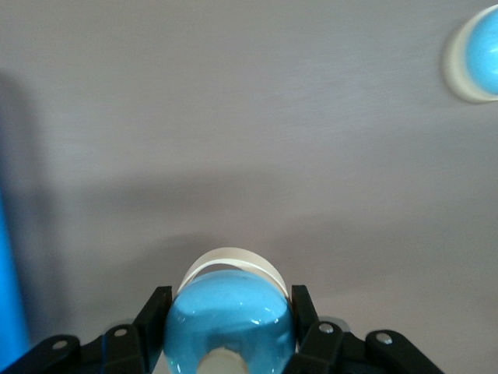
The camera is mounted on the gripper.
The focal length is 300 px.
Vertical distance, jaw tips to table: 77 millimeters
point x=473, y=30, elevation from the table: 20 millimeters
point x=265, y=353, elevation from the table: 123 millimeters
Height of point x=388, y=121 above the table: 0 millimeters
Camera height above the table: 230 millimeters
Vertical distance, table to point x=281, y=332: 118 millimeters
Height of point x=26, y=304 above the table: 0 millimeters
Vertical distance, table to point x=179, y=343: 119 millimeters
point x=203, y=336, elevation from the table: 122 millimeters
